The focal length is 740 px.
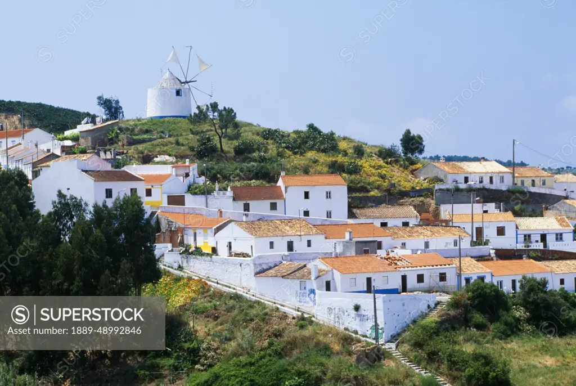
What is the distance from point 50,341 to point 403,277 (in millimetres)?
15341

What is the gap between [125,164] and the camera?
166 ft

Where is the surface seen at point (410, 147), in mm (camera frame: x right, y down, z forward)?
(10437, -3893, 63125)

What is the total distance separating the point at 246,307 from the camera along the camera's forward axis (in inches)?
1250

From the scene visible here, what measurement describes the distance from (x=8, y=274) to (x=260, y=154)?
29.0 meters

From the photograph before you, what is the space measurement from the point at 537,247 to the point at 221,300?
2023 centimetres

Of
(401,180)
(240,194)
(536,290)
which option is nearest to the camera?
(536,290)

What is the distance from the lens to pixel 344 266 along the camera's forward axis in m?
32.8

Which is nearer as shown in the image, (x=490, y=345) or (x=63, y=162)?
(x=490, y=345)

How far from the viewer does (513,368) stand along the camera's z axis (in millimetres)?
28781

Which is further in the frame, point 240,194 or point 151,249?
point 240,194

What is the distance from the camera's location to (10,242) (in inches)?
1179

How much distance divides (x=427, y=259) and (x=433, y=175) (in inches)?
804

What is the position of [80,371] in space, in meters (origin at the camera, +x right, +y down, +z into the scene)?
(-8.02, 6.87, 28.69)

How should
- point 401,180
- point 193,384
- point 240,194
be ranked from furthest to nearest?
point 401,180 → point 240,194 → point 193,384

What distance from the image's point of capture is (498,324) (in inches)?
1270

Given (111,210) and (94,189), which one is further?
(94,189)

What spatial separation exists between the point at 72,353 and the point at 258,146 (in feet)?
103

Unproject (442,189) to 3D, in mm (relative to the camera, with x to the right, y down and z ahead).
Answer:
(10639, -212, 51031)

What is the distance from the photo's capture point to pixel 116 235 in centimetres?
3102

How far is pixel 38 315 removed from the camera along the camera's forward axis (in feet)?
94.1

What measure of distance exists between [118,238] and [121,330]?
12.8 feet

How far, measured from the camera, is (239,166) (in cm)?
5203
